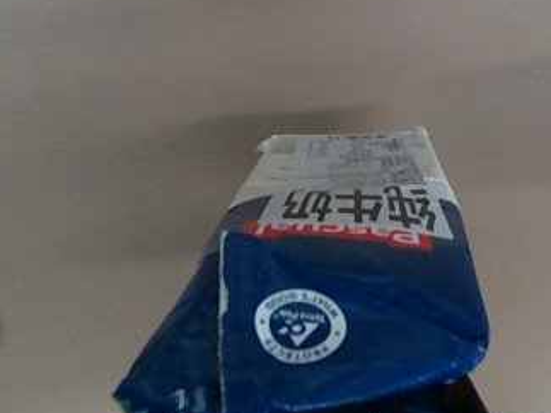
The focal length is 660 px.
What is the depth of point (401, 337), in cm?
13.2
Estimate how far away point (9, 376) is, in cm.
48.7
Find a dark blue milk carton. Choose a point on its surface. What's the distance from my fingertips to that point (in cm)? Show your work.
Where the fingertips would meet: at (327, 381), depth ~ 16.4 cm
Dark blue milk carton: at (285, 395), depth ~ 11.9 cm
Ahead = object depth - fingertip depth = 11.9 - 16.4 = -4.5 cm
Right of the fingertips ~ -0.5 cm
Down from the fingertips ~ -1.4 cm
Straight-line distance = sqrt(ahead**2 + right**2 + down**2) = sqrt((-4.5)**2 + (-0.5)**2 + (-1.4)**2) = 4.7 cm
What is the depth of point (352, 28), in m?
0.392
